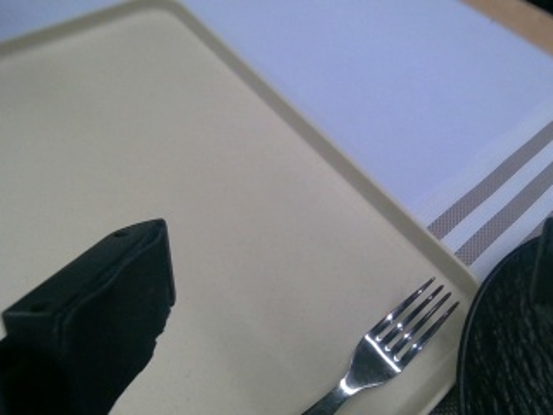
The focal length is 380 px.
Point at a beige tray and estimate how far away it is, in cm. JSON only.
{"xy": [121, 128], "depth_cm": 25.8}
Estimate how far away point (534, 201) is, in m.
0.248
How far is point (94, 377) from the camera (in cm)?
6.4
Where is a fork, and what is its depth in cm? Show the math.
Location: (382, 355)
Edge pixels: (363, 339), (396, 372)
Apparent span = sqrt((396 - 363)^2 + (372 - 339)^2) = 47 px
True span: about 2.3 cm
Distance = focal length * true span / apparent span = 380 * 2.3 / 47 = 18.6 cm
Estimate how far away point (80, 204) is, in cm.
22.5
